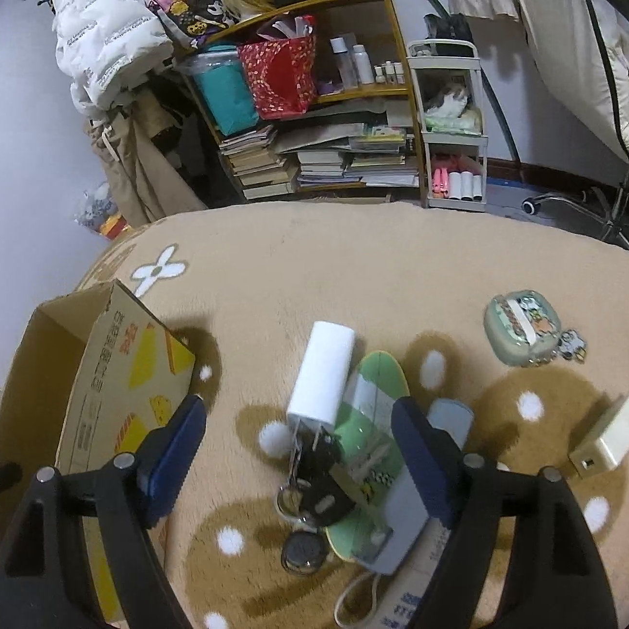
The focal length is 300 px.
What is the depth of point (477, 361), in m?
0.19
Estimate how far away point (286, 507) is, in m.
0.17
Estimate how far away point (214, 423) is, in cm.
22.0
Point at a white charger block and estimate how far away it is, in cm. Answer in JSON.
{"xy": [322, 379], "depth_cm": 17.0}
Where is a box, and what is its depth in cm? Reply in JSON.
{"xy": [99, 374], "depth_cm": 15.2}
